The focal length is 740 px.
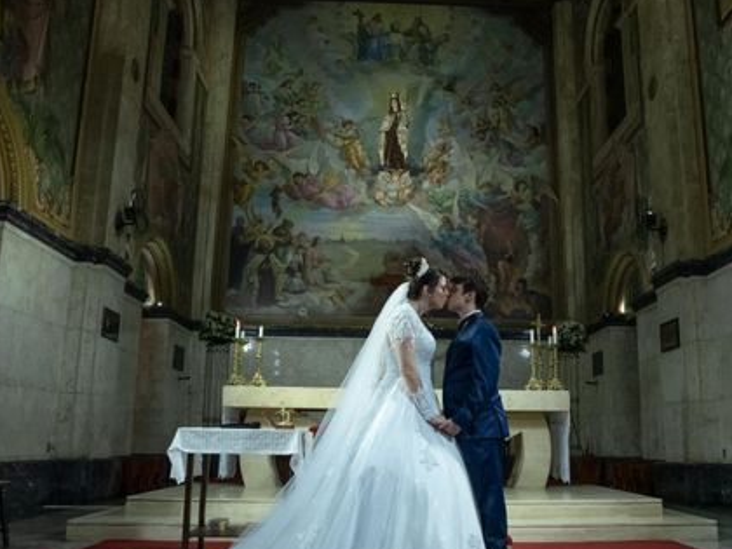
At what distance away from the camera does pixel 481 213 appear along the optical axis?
16.2 meters

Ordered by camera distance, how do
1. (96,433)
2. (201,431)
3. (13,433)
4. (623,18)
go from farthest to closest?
(623,18) > (96,433) > (13,433) > (201,431)

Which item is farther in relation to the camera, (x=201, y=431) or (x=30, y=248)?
(x=30, y=248)

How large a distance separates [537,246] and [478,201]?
1648 mm

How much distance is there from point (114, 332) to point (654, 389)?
808 cm

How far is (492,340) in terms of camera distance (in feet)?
14.0

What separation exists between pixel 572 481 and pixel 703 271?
4.32 m

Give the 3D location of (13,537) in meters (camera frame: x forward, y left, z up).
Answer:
(6.55, 3.01, -2.26)

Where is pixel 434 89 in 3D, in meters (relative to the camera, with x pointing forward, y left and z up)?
(17.01, -1.60, 4.24)

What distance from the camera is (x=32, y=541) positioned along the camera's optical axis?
6.35 metres

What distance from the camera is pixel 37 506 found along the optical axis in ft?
28.5

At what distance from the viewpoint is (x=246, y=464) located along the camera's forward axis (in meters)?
8.11

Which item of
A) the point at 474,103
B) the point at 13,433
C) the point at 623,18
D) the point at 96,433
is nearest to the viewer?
the point at 13,433

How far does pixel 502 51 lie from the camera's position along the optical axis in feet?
57.1

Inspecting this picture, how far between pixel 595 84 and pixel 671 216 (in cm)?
561

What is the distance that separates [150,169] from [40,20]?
3.94 m

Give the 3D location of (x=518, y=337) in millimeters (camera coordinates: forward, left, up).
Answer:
(15318, -3222, -1326)

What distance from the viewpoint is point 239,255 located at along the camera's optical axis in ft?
52.7

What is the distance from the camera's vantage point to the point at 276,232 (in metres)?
16.2

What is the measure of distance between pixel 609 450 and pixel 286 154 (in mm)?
9260

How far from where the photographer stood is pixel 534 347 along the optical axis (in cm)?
961

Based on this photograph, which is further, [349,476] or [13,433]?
[13,433]
